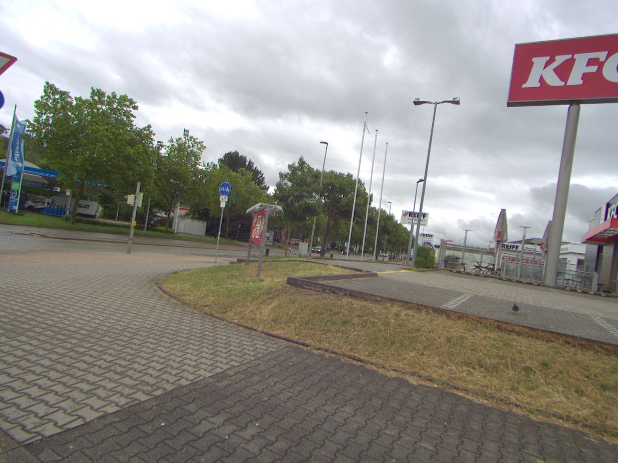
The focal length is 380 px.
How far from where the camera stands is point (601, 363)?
4440 mm

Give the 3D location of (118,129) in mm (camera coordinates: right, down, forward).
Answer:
(-17437, -9003, 34816)

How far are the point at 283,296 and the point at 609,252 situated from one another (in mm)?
24527

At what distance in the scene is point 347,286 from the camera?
7.49 metres

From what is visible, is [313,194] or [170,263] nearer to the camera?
[170,263]

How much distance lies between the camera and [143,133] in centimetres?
3603

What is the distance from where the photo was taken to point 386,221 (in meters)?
60.8

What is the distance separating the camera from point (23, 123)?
37183 mm

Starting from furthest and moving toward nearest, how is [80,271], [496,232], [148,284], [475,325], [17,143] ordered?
[17,143] → [496,232] → [80,271] → [148,284] → [475,325]

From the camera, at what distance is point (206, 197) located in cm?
5130

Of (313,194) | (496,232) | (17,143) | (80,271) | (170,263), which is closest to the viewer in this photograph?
(80,271)

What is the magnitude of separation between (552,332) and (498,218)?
2232 centimetres

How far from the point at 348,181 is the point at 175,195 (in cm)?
2371

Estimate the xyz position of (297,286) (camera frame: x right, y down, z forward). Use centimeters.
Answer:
(-21, 96, 680)

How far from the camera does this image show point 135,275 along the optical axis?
380 inches

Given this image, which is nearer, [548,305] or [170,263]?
[548,305]

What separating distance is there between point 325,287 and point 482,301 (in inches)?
155

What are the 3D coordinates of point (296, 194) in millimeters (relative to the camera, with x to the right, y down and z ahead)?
(-1001, -2721, 29182)

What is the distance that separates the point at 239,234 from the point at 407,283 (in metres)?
65.9

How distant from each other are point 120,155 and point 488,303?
109 feet

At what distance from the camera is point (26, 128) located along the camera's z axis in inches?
1251

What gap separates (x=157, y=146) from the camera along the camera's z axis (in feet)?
142
